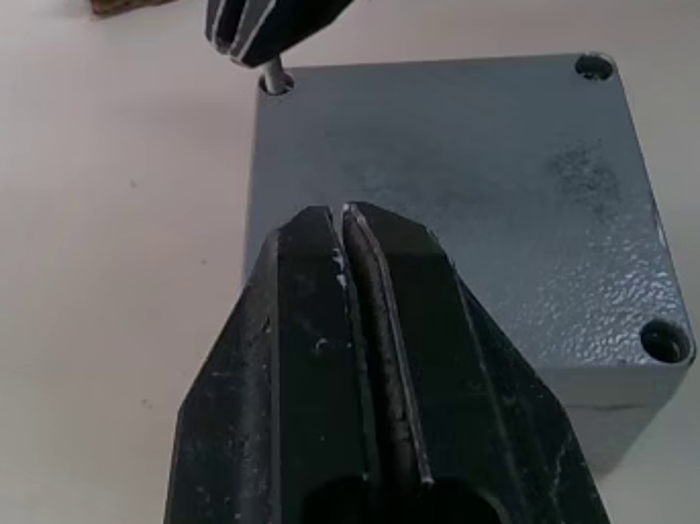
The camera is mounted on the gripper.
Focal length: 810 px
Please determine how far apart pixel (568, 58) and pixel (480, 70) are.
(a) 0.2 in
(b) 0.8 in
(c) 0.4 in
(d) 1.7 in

b

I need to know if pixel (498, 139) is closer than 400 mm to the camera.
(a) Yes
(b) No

a

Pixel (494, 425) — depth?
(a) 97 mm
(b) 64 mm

b

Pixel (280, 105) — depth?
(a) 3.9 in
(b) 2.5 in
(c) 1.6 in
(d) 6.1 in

d

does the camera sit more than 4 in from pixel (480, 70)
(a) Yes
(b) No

a

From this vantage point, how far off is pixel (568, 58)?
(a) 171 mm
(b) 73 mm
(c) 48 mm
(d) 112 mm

a

